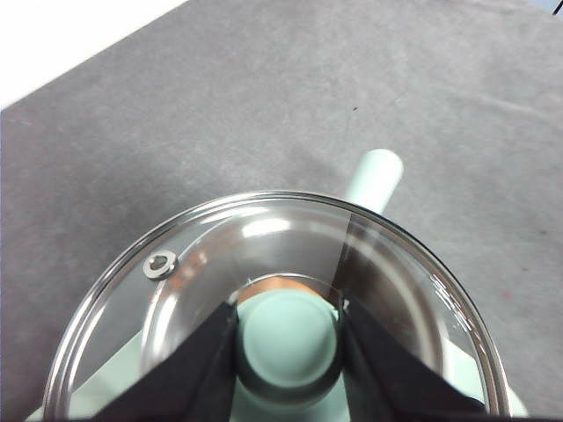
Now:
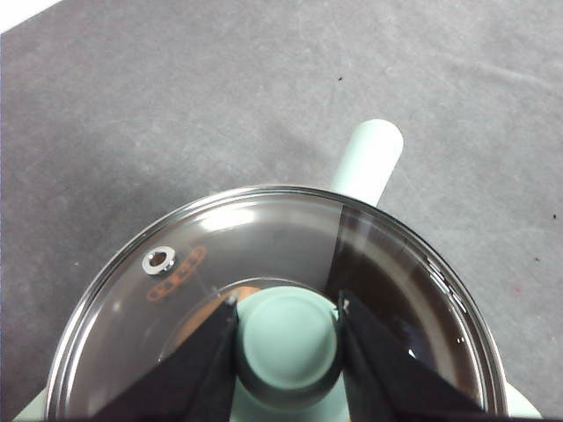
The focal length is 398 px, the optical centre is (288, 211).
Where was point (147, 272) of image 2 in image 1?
moved
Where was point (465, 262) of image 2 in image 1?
[461, 269]
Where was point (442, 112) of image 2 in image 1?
[444, 139]
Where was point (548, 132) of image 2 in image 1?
[541, 157]
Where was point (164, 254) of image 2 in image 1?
moved
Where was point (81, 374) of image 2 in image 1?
moved
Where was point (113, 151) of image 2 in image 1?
[162, 168]
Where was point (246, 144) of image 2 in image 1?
[273, 164]
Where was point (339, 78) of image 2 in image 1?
[354, 108]
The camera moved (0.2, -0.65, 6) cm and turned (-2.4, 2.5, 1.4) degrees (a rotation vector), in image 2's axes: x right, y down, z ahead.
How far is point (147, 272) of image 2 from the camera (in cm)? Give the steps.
Same point in image 1: it moved, so can't triangulate
Depth by eye ≈ 16.3 cm
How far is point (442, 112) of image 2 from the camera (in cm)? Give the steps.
Same point in image 1: (444, 139)
Lens distortion: small
Without the rotation = (444, 139) rotated by (2.4, -2.5, -1.4) degrees = (424, 119)
Disparity in x = 424 − 442 = -18 px
Pixels from centre = 424 − 288 = 136 px
Depth = (focal length × move right − pixels from centre × move ahead) ÷ disparity = (398 × 0.2 − 136 × 6) ÷ (-18) = (79.6 − 816) ÷ (-18) = -736.4 ÷ (-18) = 40.9 cm
